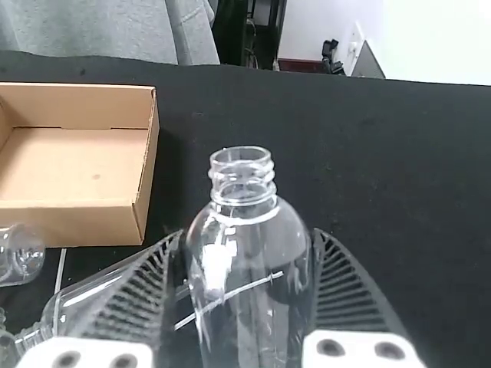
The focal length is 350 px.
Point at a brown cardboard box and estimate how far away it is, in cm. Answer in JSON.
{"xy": [79, 142], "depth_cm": 34.7}
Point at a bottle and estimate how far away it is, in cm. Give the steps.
Position in the image: (21, 247)
Opposite edges: (22, 224), (22, 284)
Apparent span = 284 − 224 = 60 px
True span ≈ 4.4 cm
Distance from the camera = focal length × true span ÷ apparent span = 350 × 4.4 ÷ 60 = 25.7 cm
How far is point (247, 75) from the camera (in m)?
0.436
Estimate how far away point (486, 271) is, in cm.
26.9
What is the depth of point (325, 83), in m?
0.430
